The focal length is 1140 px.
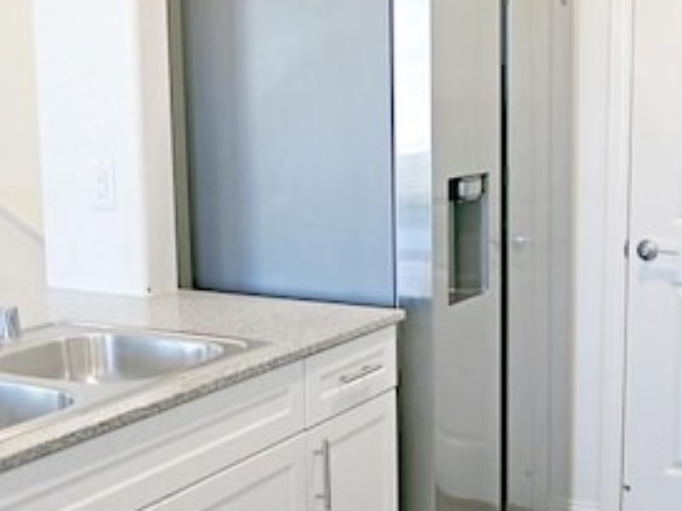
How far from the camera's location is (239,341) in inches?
91.8

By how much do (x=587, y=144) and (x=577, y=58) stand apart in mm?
260

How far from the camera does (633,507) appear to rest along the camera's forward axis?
11.4 feet

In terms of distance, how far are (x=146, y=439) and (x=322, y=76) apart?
112cm

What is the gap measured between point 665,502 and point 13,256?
7.80ft

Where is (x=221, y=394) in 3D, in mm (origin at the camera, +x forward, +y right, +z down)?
(2104, -210, 252)

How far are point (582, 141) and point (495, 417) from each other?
0.94 meters

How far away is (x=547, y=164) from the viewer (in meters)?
3.26

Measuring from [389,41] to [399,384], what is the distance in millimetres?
814

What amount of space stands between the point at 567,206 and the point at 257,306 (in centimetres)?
117

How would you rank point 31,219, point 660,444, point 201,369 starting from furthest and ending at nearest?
1. point 31,219
2. point 660,444
3. point 201,369

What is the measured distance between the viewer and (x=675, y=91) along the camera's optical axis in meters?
3.27

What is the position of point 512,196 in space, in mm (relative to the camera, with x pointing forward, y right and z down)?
(3072, 468, -161)

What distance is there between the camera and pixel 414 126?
8.67ft

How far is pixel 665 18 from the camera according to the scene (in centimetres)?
326

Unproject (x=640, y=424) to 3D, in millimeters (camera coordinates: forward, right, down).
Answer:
(3445, 932, 529)

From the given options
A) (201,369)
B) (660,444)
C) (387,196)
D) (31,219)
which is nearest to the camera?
(201,369)

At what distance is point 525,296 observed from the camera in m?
3.17

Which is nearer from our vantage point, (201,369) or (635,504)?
(201,369)

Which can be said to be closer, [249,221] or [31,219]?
[249,221]

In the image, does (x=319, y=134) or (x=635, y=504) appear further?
(x=635, y=504)

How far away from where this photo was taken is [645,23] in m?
3.29

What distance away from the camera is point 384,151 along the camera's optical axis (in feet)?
8.83
